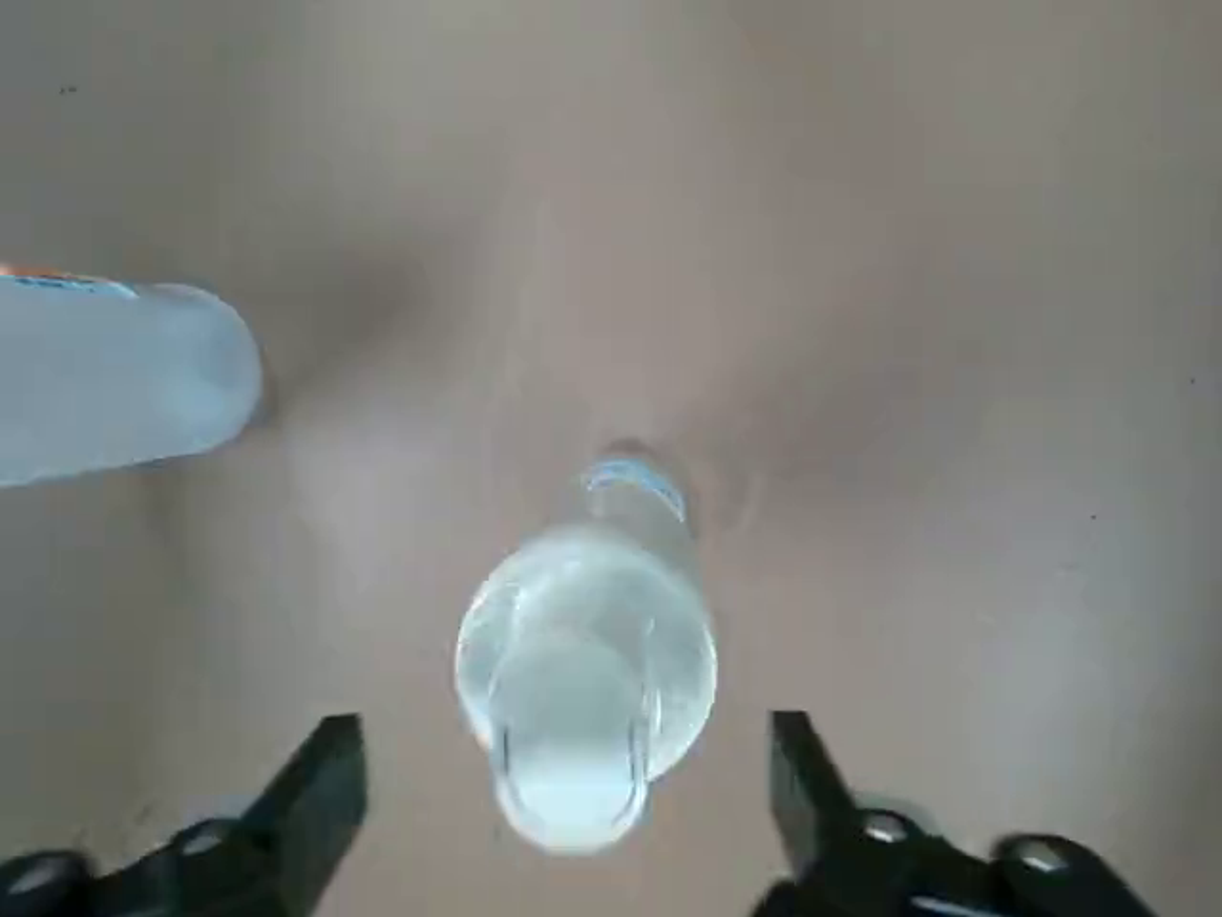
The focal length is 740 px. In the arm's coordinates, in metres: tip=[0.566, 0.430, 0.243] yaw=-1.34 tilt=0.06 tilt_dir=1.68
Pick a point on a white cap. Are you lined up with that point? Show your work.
White cap: pixel (569, 753)
Where the gripper would land: (572, 720)
Offset right in the image ~ 0.000 m
Offset up in the image ~ -0.006 m
Image right, in the arm's axes = (cos(yaw), sin(yaw)) = (cos(-1.34), sin(-1.34)) = (0.229, -0.973)
Image up, in the arm's axes = (-sin(yaw), cos(yaw)) = (0.973, 0.229)
Move = offset right * image right + offset up * image up = 0.000 * (0.229, -0.973) + (-0.006) * (0.973, 0.229) = (-0.006, -0.001) m
New position = tip + move = (0.566, 0.430) + (-0.006, -0.001) = (0.560, 0.429) m
Distance to move = sqrt((-0.006)**2 + (-0.001)**2) = 0.006 m
Lined up (within 0.02 m)? 0.006 < 0.02, so yes
